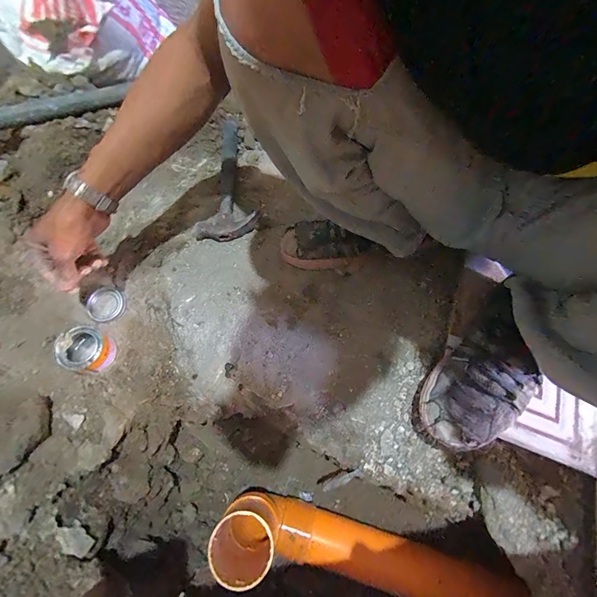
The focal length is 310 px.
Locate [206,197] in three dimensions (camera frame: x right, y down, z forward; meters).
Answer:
(-0.187, -0.205, 0.633)

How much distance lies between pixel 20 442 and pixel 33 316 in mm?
217

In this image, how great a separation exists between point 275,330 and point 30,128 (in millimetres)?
588

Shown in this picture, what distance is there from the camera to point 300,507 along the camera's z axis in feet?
1.86

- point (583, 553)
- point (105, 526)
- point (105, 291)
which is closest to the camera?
point (583, 553)

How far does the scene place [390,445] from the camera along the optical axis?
17.91 inches

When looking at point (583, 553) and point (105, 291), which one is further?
point (105, 291)

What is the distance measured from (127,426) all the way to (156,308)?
19.2 cm

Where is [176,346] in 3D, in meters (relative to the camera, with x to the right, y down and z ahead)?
(-0.202, 0.080, 0.517)

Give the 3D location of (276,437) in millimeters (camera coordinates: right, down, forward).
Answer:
(-40, 260, 584)

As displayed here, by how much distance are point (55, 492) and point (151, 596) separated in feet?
0.76

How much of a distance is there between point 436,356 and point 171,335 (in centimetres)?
42.8

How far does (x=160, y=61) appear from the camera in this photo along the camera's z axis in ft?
1.20

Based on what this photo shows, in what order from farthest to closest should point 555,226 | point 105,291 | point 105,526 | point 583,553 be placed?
point 105,291, point 105,526, point 583,553, point 555,226

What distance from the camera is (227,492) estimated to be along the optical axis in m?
0.61

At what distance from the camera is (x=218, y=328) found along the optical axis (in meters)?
0.52

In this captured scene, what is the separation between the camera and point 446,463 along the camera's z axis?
44.6 cm

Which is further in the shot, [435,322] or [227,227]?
[227,227]

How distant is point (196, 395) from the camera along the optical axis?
501 millimetres

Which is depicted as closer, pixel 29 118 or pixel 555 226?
pixel 555 226

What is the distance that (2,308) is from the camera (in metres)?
0.54

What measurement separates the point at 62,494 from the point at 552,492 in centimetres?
67.1

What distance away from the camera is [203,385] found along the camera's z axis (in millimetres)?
490
